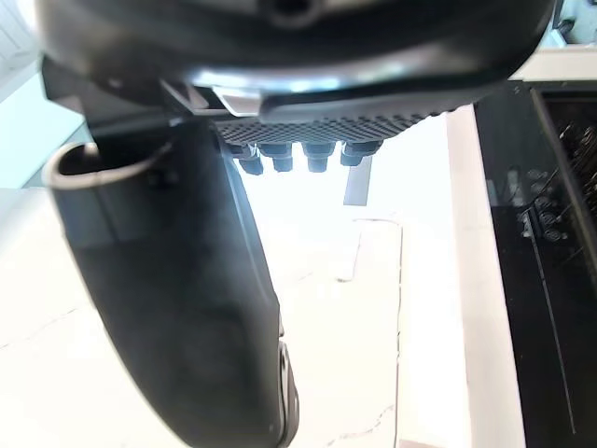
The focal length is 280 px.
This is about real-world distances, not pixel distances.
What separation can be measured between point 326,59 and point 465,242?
0.997ft

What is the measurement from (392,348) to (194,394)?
799mm

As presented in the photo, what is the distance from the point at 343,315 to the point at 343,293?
0.231 ft

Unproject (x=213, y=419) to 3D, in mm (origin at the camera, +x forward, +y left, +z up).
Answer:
(68, 22, -46)

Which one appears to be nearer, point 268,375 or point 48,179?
point 48,179

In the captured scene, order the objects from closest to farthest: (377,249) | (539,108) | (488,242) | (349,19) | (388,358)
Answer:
(349,19) < (488,242) < (539,108) < (388,358) < (377,249)

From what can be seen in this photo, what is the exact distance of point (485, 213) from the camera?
0.312 m

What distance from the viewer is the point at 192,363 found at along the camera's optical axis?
0.197 ft

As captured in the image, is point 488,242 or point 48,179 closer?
point 48,179

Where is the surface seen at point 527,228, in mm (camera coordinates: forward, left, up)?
(336, -268, 0)

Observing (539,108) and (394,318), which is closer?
(539,108)

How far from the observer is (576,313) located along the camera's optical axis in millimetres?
274

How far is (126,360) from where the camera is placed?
0.184 ft

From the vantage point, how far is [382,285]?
867 millimetres

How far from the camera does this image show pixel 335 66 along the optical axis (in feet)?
0.161

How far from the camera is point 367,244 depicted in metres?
0.962

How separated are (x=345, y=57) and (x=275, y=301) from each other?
0.057 metres

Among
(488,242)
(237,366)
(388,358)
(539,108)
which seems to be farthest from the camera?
(388,358)

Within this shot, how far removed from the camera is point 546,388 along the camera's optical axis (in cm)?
24.3

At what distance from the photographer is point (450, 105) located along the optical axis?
0.204 feet

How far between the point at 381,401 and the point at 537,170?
0.610 meters

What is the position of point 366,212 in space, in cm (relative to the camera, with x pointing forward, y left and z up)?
(104.1, -23.2, 5.9)

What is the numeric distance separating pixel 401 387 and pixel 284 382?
0.743 metres
